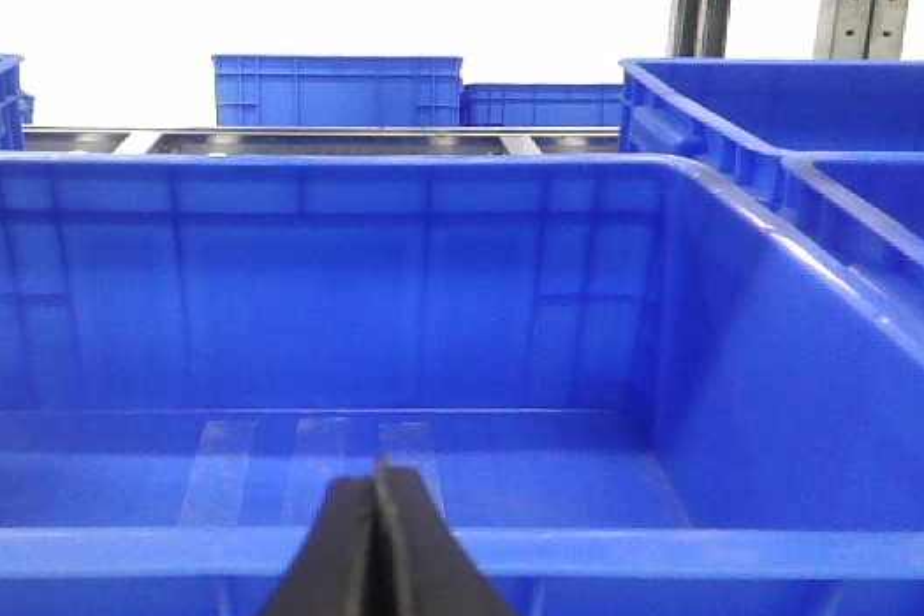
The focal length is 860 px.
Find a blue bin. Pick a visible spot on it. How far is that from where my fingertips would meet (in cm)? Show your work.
Where the fingertips would meet: at (381, 538), depth ≈ 11.7 cm
Blue bin: at (261, 90), depth ≈ 151.6 cm
Forward = object depth - fingertip depth = 151.6 - 11.7 = 139.9 cm
Right of the fingertips ≈ -17.4 cm
Down from the fingertips ≈ -39.8 cm
Total distance = √(forward² + right² + down²) = √(139.9² + (-17.4)² + (-39.8)²) = 146.5 cm
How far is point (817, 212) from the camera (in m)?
0.431
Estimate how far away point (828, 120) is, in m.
0.801
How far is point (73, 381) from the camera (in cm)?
52.0
